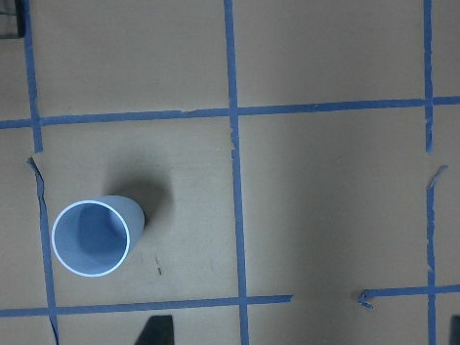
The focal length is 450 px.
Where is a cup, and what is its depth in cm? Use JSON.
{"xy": [96, 233], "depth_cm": 54.4}
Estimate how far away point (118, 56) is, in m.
0.547
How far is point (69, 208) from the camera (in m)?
0.469
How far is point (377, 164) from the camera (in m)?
0.564
